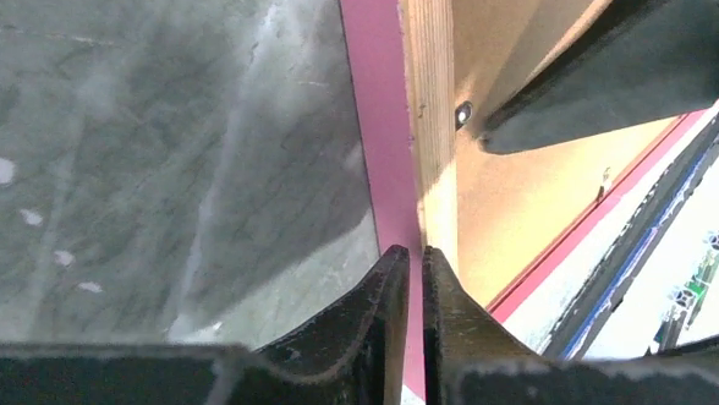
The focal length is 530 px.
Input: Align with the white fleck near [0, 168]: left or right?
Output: left
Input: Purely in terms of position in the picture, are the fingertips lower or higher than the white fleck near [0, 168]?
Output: lower
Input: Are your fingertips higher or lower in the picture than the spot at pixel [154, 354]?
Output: higher
